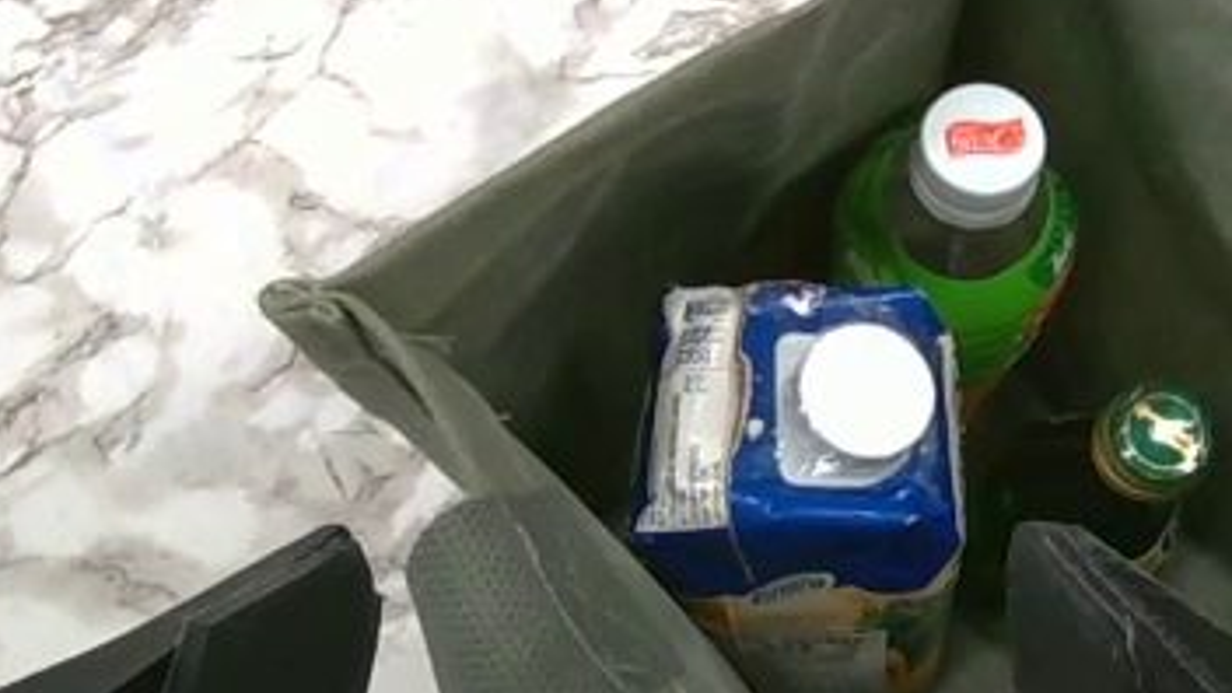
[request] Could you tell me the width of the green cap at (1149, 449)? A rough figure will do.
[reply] About 3 centimeters.
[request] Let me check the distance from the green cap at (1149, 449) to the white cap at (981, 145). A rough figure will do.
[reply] About 8 centimeters.
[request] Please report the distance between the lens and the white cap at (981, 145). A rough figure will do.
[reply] About 32 centimeters.
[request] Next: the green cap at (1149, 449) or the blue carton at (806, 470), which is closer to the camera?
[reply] The blue carton.
